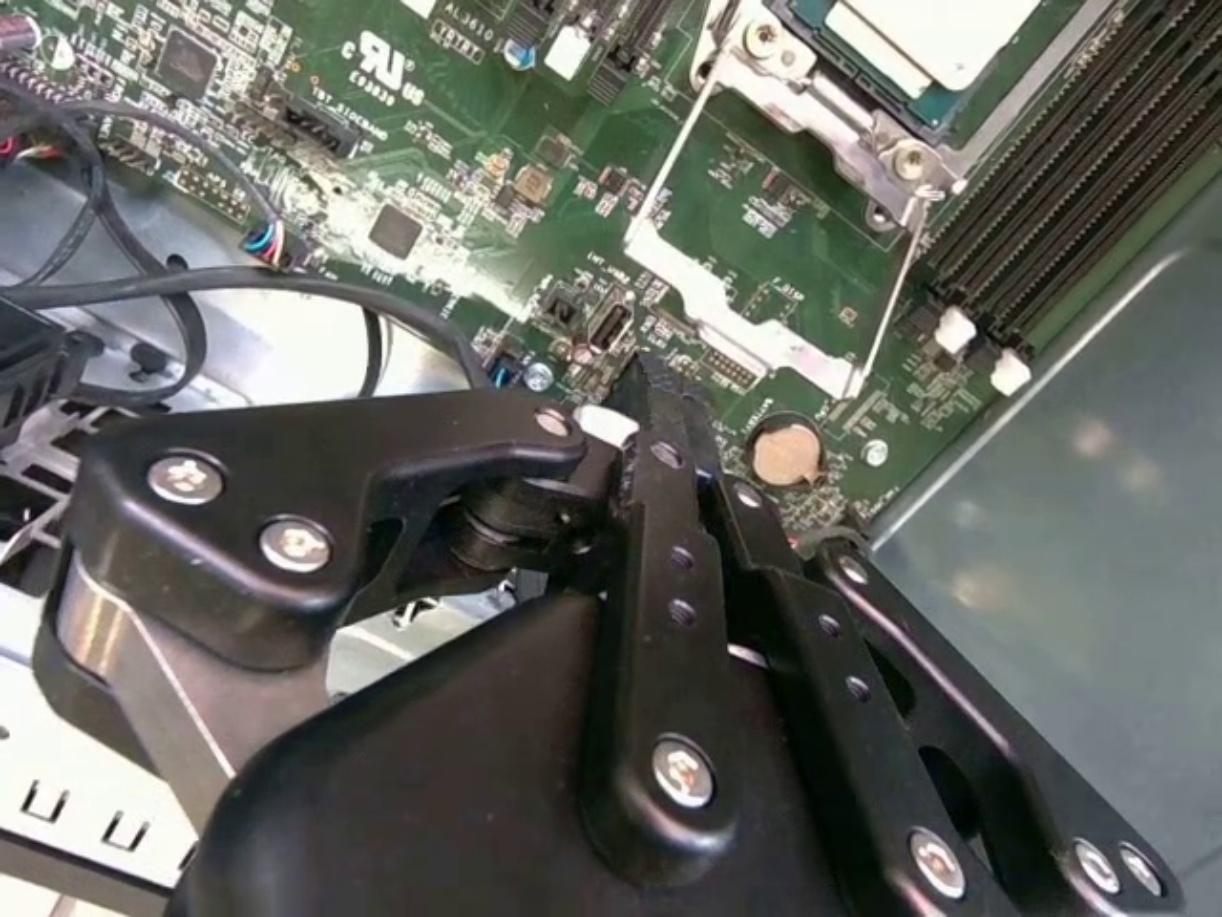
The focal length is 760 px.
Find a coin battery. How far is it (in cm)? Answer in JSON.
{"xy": [781, 453], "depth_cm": 21.8}
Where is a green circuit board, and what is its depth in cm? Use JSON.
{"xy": [480, 115], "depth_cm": 18.1}
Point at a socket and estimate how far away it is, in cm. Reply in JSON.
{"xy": [793, 54], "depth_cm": 17.1}
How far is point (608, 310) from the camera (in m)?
0.191
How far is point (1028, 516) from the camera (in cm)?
21.9
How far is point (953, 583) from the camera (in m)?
0.229
